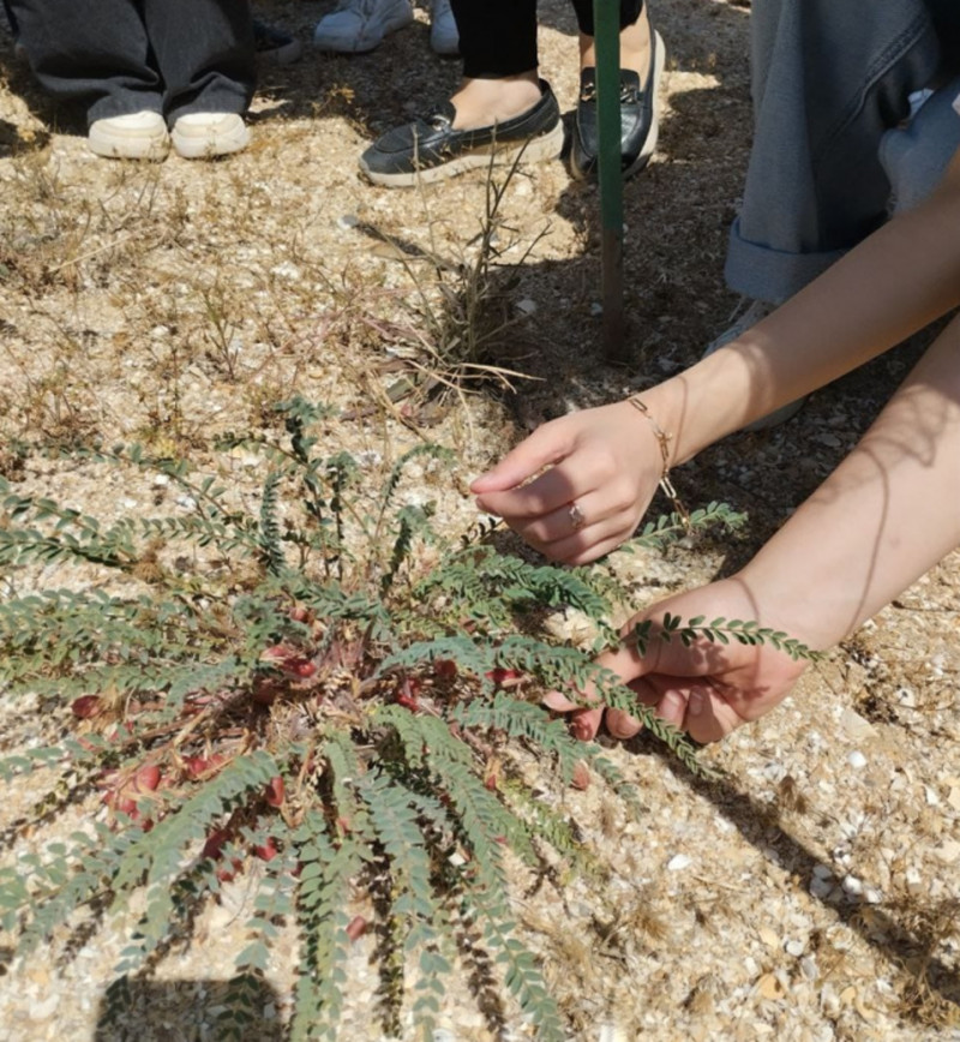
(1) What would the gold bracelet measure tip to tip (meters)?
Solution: roughly 0.09 m
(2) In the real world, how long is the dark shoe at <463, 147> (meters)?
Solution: roughly 0.19 m
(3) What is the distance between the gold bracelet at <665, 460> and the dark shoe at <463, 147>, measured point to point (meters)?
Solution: roughly 0.64 m
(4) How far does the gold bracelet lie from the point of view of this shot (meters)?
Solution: roughly 1.04 m
